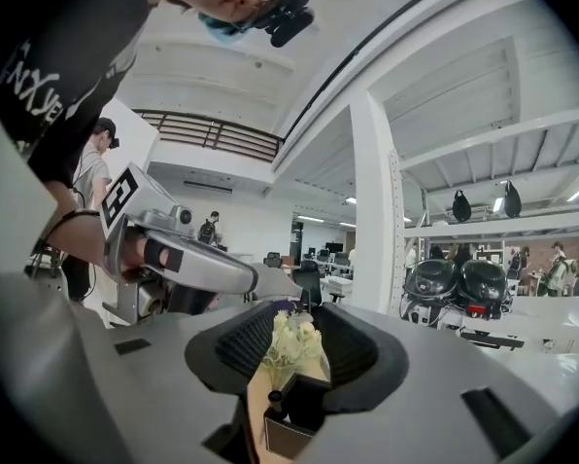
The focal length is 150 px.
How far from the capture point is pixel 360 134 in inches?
35.98

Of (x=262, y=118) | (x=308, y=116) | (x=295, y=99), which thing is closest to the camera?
(x=308, y=116)

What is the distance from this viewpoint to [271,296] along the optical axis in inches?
52.67

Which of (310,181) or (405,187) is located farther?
(310,181)

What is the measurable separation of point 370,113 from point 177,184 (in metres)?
4.05

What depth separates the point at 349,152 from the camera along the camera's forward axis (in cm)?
198.4

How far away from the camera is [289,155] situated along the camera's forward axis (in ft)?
7.52

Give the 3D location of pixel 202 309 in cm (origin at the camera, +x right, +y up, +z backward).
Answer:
(-10.1, -8.9, -14.6)

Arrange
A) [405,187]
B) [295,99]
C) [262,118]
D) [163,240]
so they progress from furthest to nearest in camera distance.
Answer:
[262,118], [295,99], [405,187], [163,240]

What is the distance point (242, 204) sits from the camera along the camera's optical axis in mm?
3730

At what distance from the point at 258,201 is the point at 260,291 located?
2.98m

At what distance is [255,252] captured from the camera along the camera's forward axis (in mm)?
3810

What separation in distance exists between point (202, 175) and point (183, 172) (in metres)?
0.47

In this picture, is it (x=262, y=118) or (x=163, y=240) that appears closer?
(x=163, y=240)

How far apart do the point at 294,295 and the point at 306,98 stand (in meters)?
4.06

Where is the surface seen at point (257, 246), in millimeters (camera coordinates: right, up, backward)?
(-836, -384, -3850)

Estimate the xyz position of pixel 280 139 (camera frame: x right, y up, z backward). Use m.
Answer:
(-0.226, 2.110, -3.064)

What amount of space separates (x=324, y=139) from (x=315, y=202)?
2.65 m

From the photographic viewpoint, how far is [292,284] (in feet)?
4.80

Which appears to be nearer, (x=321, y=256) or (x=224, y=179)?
(x=224, y=179)

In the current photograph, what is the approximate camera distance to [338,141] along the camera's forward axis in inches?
68.70

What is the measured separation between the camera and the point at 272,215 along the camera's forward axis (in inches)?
159.38

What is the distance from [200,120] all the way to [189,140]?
540 mm
